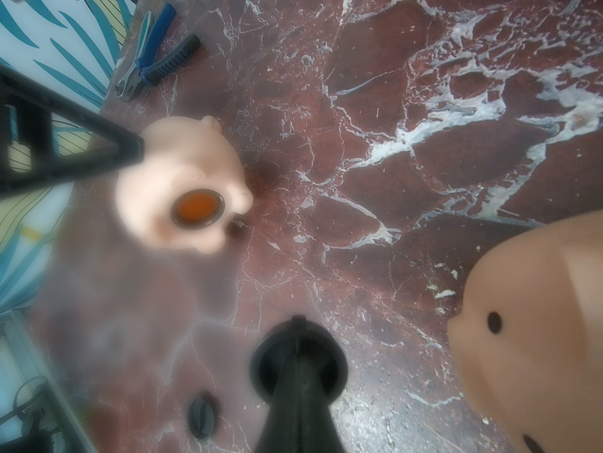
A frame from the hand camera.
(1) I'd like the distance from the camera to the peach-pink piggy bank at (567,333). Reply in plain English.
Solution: Roughly 7.5 cm from the viewpoint.
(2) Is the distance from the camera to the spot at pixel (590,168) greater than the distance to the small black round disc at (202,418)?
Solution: No.
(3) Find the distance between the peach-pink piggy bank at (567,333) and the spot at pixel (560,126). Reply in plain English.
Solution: It comes to 15.2 cm.
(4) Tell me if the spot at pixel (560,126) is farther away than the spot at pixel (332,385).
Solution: Yes.
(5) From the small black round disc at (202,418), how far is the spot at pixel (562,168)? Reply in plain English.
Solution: roughly 33.8 cm
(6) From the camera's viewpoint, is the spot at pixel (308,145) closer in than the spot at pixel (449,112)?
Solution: No.
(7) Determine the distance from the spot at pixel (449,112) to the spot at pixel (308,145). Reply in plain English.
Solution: It comes to 11.7 cm.
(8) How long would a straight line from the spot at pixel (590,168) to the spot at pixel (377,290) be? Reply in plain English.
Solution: That's roughly 14.4 cm.
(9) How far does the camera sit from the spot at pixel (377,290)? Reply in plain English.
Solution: It's roughly 19.6 cm from the lens.
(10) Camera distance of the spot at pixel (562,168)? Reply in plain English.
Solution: Somewhere near 15.9 cm.
